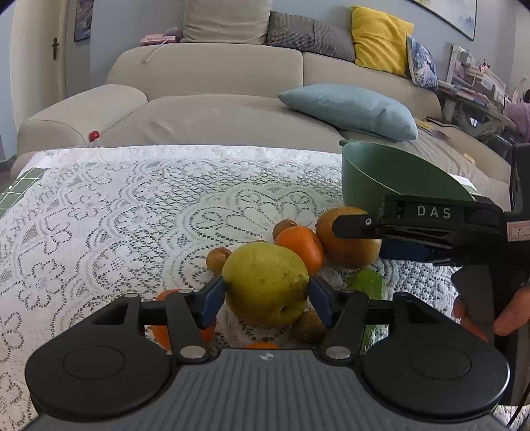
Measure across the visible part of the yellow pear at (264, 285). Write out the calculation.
Physical size ≈ 5.7 cm
Edges: (262, 326), (267, 243)
Apparent size = √((267 - 262)² + (326 - 243)²) = 83 px
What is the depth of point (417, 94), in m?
1.16
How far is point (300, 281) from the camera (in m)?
0.16
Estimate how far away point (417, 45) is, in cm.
100.6
